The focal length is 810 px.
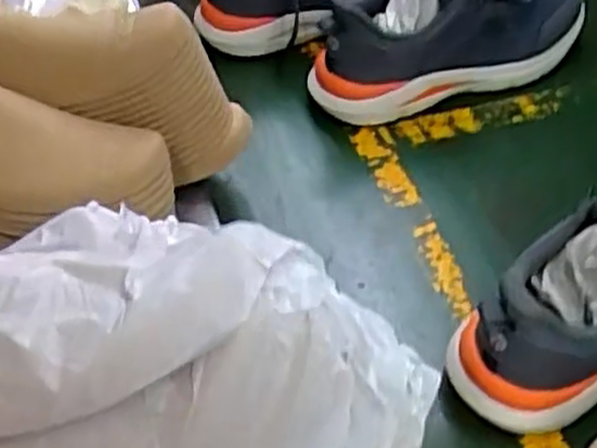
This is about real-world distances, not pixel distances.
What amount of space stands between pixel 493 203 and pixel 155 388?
1.651 ft

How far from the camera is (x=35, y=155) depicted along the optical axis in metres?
0.628

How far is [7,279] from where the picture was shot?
412mm

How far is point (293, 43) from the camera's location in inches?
37.19

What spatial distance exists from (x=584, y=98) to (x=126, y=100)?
50.4cm

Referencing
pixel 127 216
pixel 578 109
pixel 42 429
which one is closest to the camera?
pixel 42 429

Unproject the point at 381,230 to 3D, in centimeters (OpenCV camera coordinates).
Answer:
(7.6, 0.6, 76.8)

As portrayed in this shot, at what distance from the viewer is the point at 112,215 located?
1.756 feet

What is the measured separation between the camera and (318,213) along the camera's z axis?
79.9cm

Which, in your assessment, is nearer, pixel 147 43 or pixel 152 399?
pixel 152 399

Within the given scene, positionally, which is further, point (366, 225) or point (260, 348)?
point (366, 225)

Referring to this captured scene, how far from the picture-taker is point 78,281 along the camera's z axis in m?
0.417

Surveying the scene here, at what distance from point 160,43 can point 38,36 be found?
10.9 centimetres

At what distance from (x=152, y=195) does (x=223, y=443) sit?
10.42 inches

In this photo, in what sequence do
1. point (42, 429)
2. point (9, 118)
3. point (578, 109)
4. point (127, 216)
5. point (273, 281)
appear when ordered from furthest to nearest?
point (578, 109) → point (9, 118) → point (127, 216) → point (273, 281) → point (42, 429)

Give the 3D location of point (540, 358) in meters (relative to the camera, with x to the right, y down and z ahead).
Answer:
(0.162, 0.091, 0.571)

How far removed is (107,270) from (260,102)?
1.674ft

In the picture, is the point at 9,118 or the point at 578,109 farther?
the point at 578,109

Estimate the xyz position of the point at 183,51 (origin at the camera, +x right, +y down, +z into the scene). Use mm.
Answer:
(-97, -144, 672)

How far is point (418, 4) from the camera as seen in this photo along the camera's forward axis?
2.717 feet

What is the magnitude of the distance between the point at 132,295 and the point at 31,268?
6.0 centimetres

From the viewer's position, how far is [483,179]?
0.827m

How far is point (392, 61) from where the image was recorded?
32.02 inches
